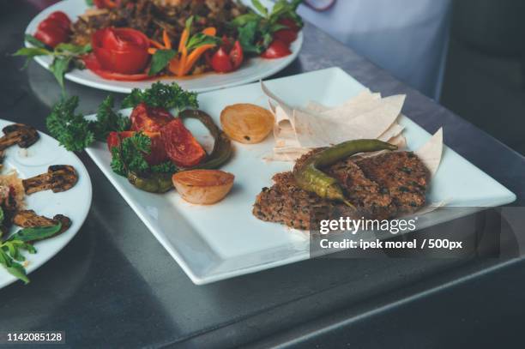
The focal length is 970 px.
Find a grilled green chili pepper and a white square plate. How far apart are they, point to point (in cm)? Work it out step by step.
Grilled green chili pepper: at (209, 163), depth ~ 82.2 cm
White square plate: at (235, 222), depth ~ 76.6 cm
Gap in the image plane ~ 5.3 cm
Depth gap = 82.2 - 76.6 = 5.6 cm
Total distance = sqrt(gap in the image plane**2 + depth gap**2) = sqrt(5.3**2 + 5.6**2) = 7.7 cm
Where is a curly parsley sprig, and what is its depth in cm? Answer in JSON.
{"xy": [81, 126], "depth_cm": 81.1}
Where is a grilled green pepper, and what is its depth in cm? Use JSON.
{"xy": [330, 158], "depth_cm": 79.2}
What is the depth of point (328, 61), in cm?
107.6
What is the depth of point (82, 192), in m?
0.75
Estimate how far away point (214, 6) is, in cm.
107.8
